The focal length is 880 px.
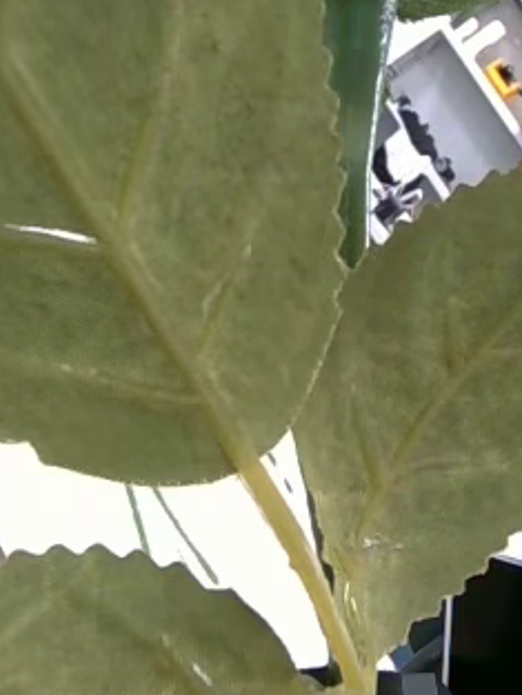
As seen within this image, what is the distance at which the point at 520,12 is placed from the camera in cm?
536.1

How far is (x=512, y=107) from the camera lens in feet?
17.64

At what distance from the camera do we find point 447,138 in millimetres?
5619

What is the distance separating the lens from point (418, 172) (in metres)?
3.64

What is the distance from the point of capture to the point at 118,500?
0.64m

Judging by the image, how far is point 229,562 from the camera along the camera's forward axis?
71.2 cm

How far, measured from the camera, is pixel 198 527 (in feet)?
2.33

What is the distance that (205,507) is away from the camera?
72.7 cm

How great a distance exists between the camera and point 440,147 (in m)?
5.63
